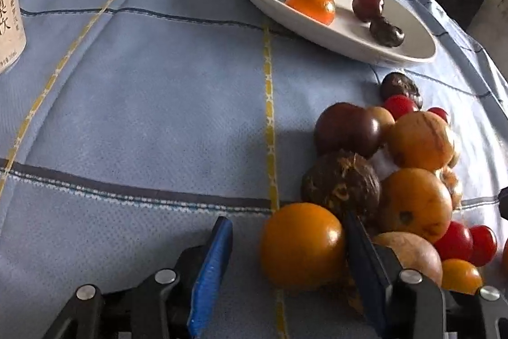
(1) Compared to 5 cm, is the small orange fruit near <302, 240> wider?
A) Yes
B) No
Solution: B)
